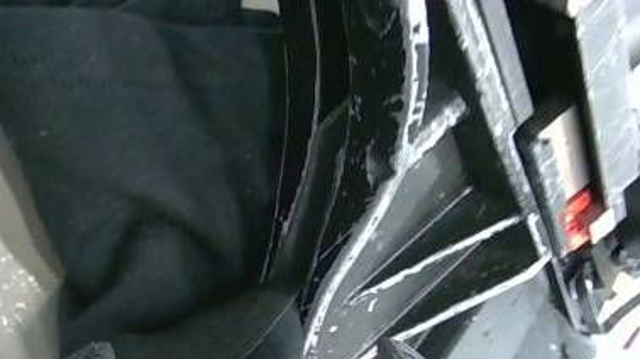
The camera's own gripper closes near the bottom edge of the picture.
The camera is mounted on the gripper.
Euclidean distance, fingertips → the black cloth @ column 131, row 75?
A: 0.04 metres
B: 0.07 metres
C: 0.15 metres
B
